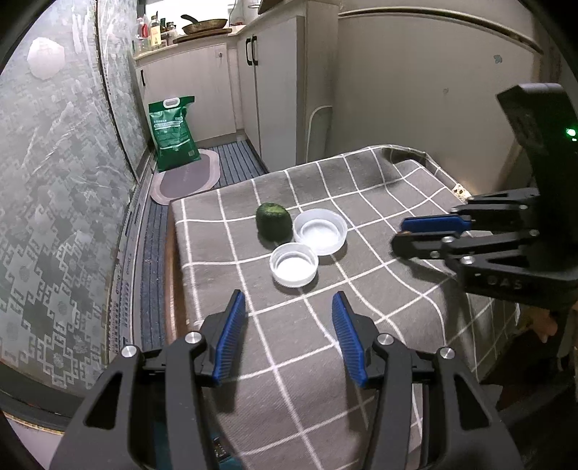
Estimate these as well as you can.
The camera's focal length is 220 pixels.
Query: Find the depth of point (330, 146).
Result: The range from the camera to point (330, 146) is 523 millimetres.
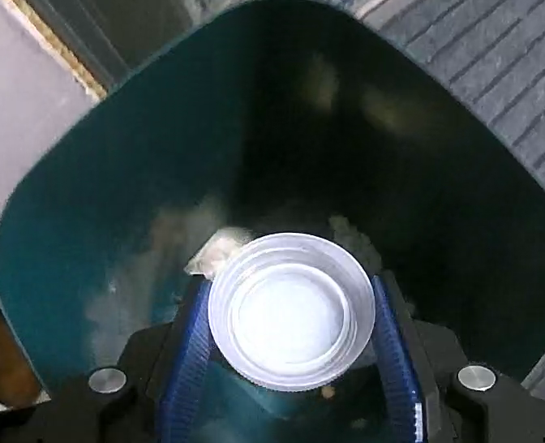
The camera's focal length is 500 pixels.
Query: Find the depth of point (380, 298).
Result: The range from the camera to point (380, 298) is 112 millimetres.
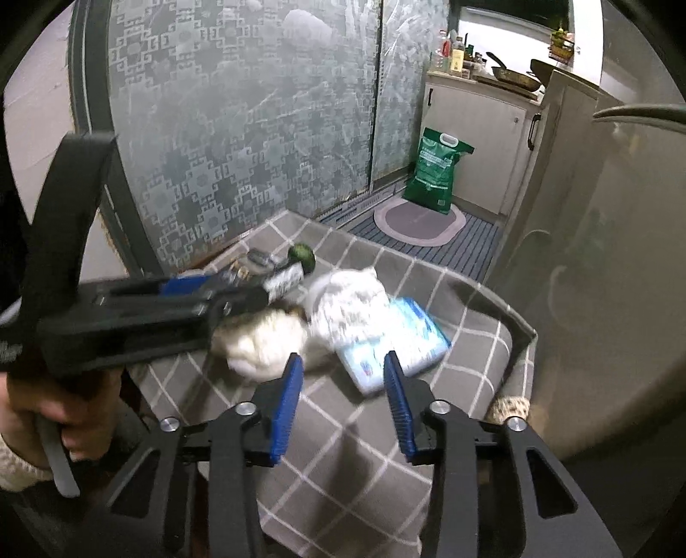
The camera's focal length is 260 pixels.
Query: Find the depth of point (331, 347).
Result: The range from the camera to point (331, 347) is 167 millimetres.
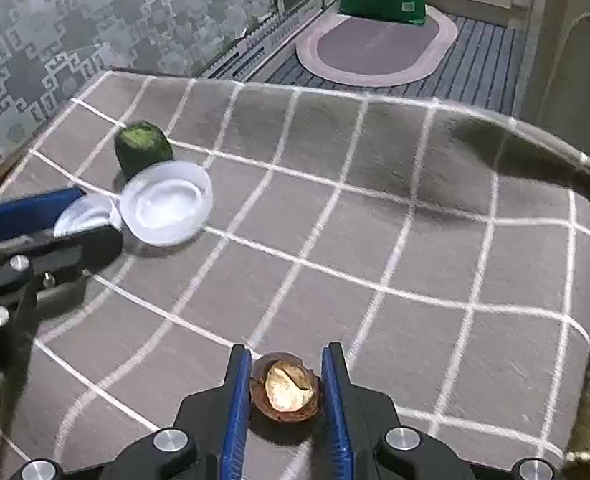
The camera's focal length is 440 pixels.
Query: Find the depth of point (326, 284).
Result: The range from the camera to point (326, 284) is 155 millimetres.
